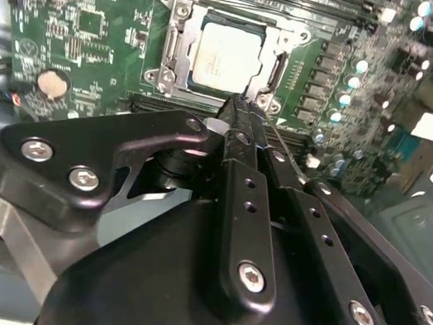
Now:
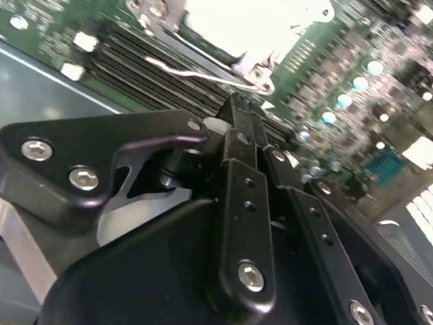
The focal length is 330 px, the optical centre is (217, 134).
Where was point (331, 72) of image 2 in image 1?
[326, 80]
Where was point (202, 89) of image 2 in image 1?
hidden
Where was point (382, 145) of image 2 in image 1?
[392, 127]
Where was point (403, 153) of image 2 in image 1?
[412, 130]
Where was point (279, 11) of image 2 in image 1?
[264, 48]
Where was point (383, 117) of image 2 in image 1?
[384, 104]
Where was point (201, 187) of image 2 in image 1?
on the gripper
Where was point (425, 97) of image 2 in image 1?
[417, 78]
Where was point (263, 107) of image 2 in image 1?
[277, 123]
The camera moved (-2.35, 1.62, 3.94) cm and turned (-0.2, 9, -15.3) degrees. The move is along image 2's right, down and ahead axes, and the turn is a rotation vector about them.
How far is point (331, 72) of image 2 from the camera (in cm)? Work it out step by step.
Match in image 1: (326, 80)
Lens distortion: small
Corrected for the turn = (326, 80) rotated by (0.2, -9, 15.3) degrees = (281, 104)
Disparity in x = 281 - 331 = -50 px
Pixels from centre = 281 - 217 = 64 px
Depth = (focal length * move right - pixels from centre * move ahead) / disparity = (330 * (-2.35) - 64 * 3.94) / (-50) = (-775.5 - 252.16) / (-50) = -1027.66 / (-50) = 20.6 cm
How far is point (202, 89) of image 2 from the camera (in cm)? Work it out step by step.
Match in image 1: hidden, so can't triangulate
Depth by eye ≈ 21.0 cm
